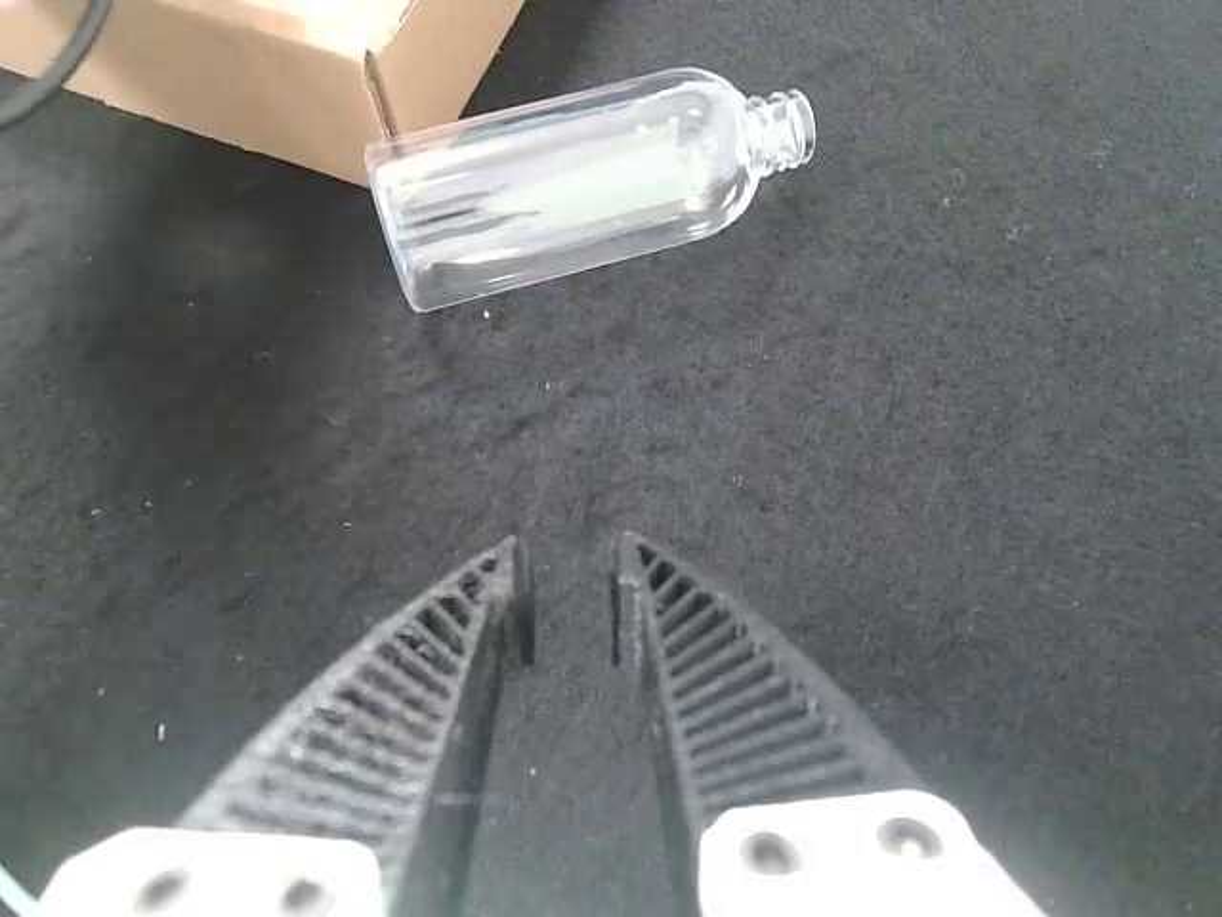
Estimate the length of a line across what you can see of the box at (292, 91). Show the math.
Real span ≈ 11.7 cm
Edge pixels: (81, 91), (470, 91)
Span in pixels = 470 - 81 = 389 px
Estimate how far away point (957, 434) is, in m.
0.216
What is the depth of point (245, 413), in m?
0.220
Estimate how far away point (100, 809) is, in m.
0.185
